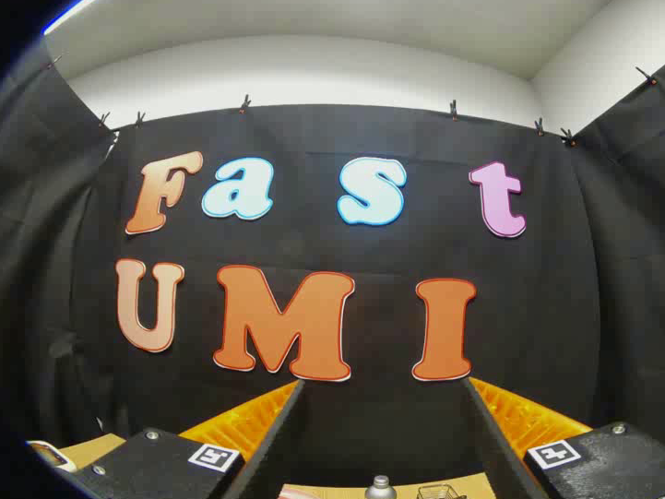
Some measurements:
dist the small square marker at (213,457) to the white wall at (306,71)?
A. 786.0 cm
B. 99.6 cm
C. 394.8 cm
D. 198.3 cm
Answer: D
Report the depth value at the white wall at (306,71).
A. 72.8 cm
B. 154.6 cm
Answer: B
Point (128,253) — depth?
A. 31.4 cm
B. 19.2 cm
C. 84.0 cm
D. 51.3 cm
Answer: C
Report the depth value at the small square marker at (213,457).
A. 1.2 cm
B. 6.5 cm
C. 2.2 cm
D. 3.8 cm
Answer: B
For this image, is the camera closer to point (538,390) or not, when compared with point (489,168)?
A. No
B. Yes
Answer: B
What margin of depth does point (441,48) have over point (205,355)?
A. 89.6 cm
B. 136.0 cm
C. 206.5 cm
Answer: A
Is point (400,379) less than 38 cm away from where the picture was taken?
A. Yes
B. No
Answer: B
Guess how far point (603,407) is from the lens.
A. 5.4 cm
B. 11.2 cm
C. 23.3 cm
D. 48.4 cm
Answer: D
